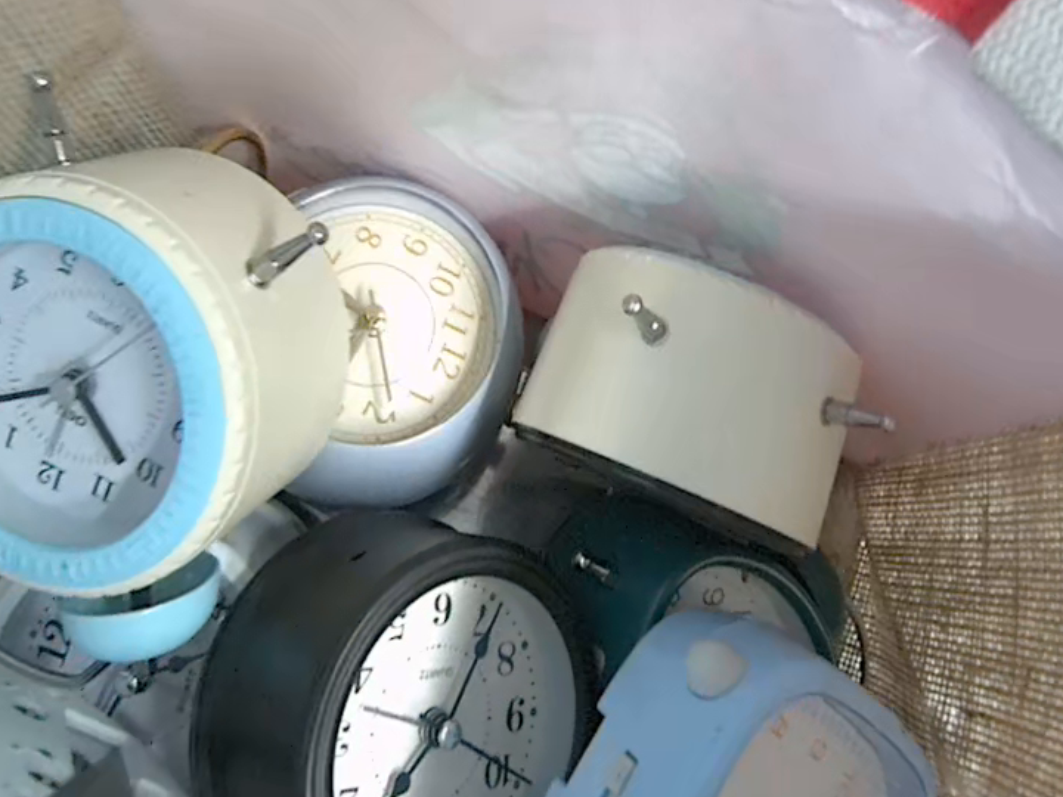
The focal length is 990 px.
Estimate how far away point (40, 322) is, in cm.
21.0
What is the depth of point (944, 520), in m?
0.26
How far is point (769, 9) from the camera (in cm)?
17.4
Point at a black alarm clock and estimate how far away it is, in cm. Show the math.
Location: (394, 695)
Edges: (206, 669), (550, 784)
Size in pixels = √((550 - 206)² + (784 - 669)²) = 363 px
Real size ≈ 8.7 cm
Distance = focal length · real size / size in pixels = 990 · 8.7 / 363 = 23.7 cm
